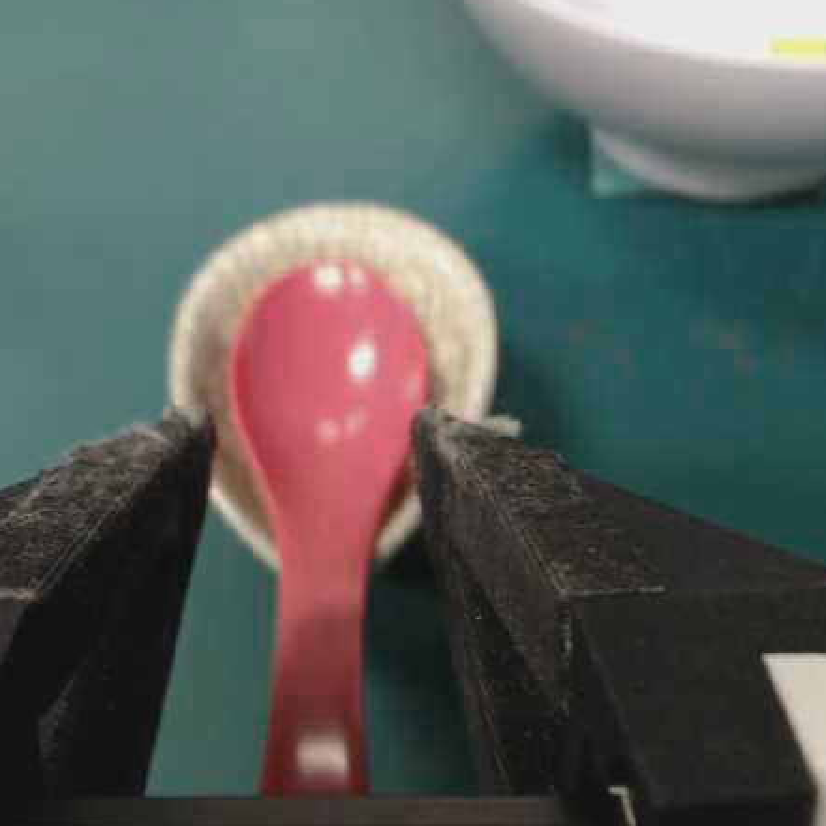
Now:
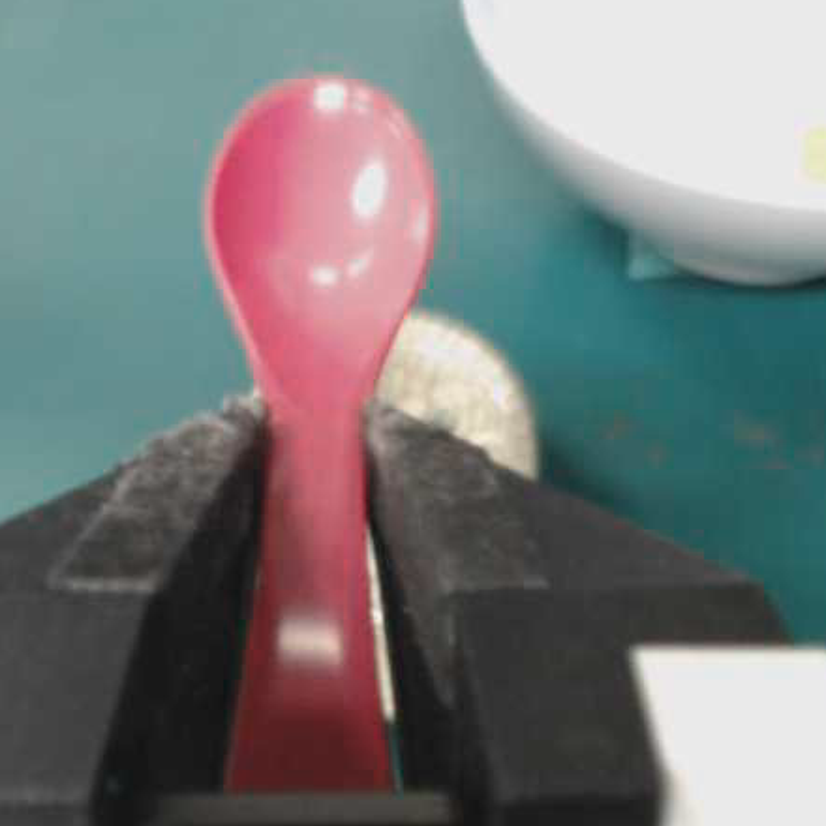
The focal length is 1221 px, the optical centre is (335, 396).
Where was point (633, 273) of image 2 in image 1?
[597, 190]
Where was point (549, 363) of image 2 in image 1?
[511, 276]
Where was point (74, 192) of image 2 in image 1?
[19, 121]
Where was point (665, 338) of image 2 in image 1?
[631, 251]
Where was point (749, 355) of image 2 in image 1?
[719, 266]
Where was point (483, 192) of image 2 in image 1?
[443, 117]
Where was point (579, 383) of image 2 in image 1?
[542, 295]
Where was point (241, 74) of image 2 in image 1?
[194, 10]
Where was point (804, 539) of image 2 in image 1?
[779, 441]
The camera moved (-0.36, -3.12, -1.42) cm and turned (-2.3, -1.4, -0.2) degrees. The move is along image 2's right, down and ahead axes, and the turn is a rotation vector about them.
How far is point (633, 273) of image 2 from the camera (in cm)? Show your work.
Same point in image 1: (597, 190)
Lens distortion: small
With the camera's turn undone = (597, 190) rotated by (2.3, 1.4, 0.2) degrees = (631, 139)
Shift in y = 139 - 273 = -134 px
Pixels from centre = 139 - 396 = -257 px
Depth = (focal length * move down - pixels from centre * move ahead) / shift = (1221 * (-3.12) - (-257) * (-1.42)) / (-134) = (-3809.52 - 364.94) / (-134) = -4174.46 / (-134) = 31.2 cm
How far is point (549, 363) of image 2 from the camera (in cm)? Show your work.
Same point in image 1: (511, 276)
Lens distortion: small
With the camera's turn undone = (511, 276) rotated by (2.3, 1.4, 0.2) degrees = (543, 226)
Shift in y = 226 - 363 = -137 px
Pixels from centre = 226 - 396 = -170 px
Depth = (focal length * move down - pixels from centre * move ahead) / shift = (1221 * (-3.12) - (-170) * (-1.42)) / (-137) = (-3809.52 - 241.4) / (-137) = -4050.92 / (-137) = 29.6 cm
